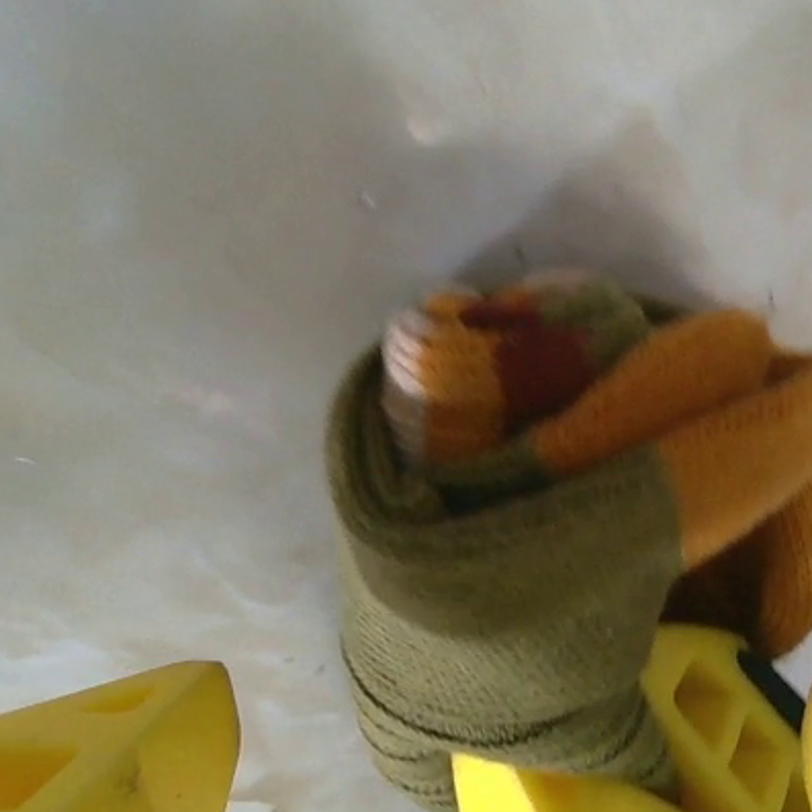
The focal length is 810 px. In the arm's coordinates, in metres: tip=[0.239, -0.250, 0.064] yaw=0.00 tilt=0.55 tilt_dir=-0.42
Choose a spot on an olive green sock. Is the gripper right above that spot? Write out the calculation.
Olive green sock: at (528, 555)
Going straight down, the gripper lands at: (495, 666)
Error right in the image ≈ 0.007 m
Error up in the image ≈ 0.014 m
Image right, in the arm's axes = (cos(yaw), sin(yaw)) = (cos(0.00), sin(0.00)) = (1.000, 0.000)
Image up, in the arm's axes = (-sin(yaw), cos(yaw)) = (0.000, 1.000)
Move = error right × image right + error up × image up = 0.007 × (1.000, 0.000) + 0.014 × (0.000, 1.000) = (0.007, 0.014) m
Goal = tip + move = (0.239, -0.250) + (0.007, 0.014) = (0.246, -0.236) m
Distance to move = √(0.007² + 0.014²) = 0.016 m
Lined up (within 0.02 m)? 0.016 < 0.02, so yes
